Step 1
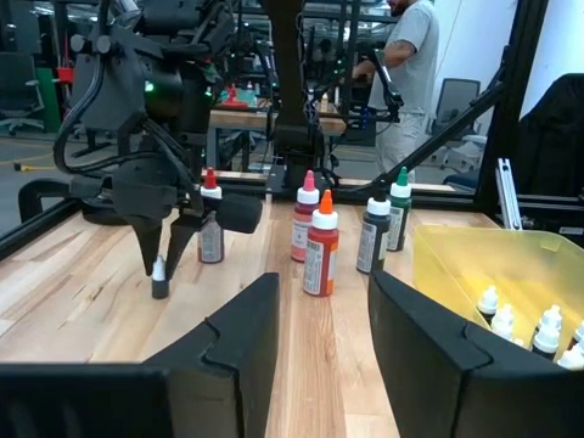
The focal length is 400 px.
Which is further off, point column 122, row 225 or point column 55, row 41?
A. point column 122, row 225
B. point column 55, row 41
B.
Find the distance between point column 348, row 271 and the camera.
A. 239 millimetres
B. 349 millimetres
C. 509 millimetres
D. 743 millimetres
C.
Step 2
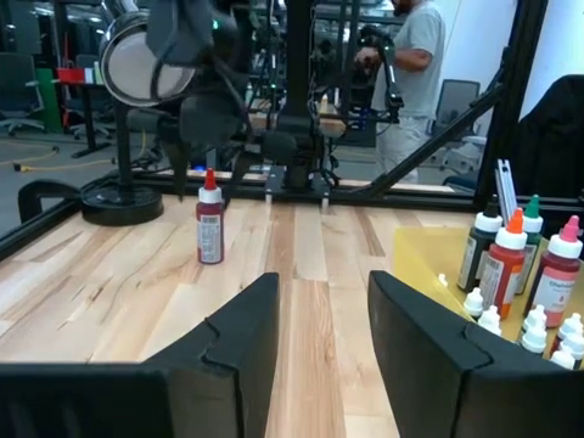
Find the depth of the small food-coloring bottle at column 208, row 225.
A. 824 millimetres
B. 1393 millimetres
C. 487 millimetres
C.
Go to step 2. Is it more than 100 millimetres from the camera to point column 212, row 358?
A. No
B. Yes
A.
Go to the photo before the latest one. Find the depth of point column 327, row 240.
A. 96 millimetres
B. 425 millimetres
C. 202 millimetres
B.
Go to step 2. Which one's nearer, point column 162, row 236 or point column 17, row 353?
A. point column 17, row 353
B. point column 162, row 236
A.
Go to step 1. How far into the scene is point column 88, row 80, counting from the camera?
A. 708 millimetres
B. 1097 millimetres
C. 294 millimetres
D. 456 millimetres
C.
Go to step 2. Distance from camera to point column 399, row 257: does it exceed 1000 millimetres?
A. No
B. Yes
A.
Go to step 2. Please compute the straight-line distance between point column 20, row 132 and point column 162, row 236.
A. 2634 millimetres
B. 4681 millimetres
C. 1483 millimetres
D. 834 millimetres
B.
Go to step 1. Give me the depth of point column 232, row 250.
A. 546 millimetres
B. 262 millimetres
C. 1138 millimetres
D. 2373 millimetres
A.
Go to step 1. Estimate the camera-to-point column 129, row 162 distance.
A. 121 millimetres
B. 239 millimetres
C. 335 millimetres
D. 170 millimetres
C.
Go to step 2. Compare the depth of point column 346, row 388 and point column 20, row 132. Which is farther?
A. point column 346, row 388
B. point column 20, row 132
B.
